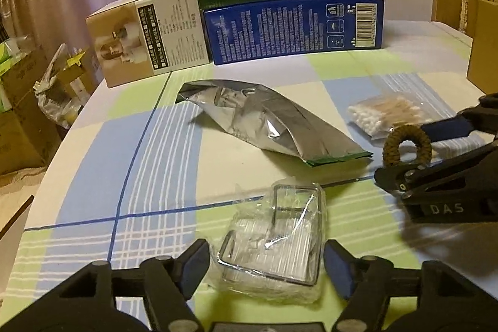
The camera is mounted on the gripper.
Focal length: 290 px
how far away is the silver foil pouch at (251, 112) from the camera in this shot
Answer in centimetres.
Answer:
23.0 cm
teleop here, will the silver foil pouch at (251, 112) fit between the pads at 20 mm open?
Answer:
No
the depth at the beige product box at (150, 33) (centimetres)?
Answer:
37.2 cm
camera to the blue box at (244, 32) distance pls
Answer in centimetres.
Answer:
39.1 cm
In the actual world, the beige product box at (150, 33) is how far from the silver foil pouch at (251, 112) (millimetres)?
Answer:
274 mm
